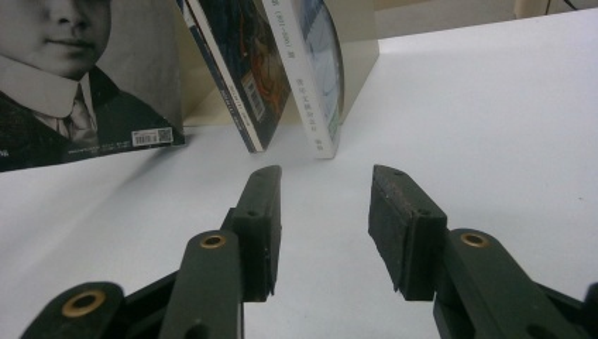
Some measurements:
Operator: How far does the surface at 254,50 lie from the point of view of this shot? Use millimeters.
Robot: Around 261 mm
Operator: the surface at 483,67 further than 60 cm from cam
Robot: No
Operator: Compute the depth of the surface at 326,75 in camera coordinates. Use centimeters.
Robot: Around 22.8 cm
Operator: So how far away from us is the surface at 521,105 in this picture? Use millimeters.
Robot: Around 230 mm
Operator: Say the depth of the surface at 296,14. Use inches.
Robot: Around 7.0 in
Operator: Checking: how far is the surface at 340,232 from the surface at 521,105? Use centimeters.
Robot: Around 17.1 cm
